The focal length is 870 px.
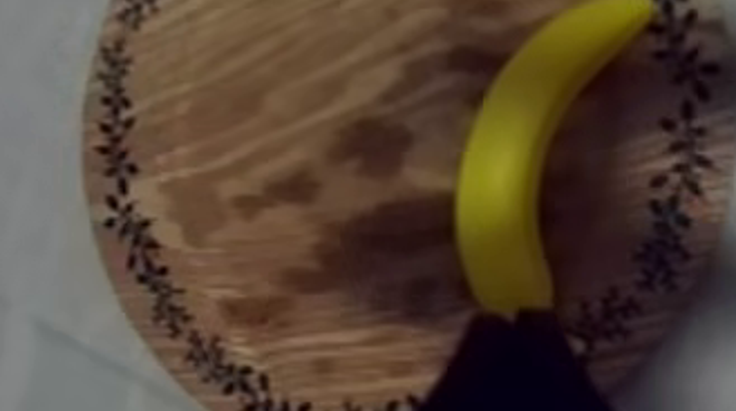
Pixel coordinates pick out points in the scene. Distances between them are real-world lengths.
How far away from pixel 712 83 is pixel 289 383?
22.1cm

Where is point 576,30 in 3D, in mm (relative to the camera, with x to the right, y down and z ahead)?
(78, -67, 318)

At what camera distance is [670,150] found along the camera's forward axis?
0.329 m

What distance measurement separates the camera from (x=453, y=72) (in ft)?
1.208

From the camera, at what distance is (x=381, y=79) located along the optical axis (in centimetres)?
38.0

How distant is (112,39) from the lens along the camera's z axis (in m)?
0.424

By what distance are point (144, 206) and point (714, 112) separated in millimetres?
264

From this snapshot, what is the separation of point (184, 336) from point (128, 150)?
0.309 ft

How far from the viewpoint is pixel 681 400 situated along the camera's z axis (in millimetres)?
333

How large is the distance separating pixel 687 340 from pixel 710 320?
1.2 centimetres

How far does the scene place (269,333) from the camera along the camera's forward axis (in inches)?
15.33

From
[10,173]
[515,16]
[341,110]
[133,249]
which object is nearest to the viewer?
[515,16]

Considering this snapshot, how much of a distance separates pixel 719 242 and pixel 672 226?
0.076 feet

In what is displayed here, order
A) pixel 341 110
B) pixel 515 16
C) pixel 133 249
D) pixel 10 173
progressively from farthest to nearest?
pixel 10 173, pixel 133 249, pixel 341 110, pixel 515 16

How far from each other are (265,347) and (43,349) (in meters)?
0.139

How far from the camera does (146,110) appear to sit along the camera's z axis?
0.418 m

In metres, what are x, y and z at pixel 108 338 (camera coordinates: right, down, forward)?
(-0.133, 0.067, 0.426)

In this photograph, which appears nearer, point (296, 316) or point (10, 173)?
point (296, 316)

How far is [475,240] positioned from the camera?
0.331 metres

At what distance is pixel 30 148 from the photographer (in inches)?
17.65

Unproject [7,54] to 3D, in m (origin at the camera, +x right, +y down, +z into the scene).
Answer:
(-0.206, -0.080, 0.458)

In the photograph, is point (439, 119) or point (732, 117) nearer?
point (732, 117)
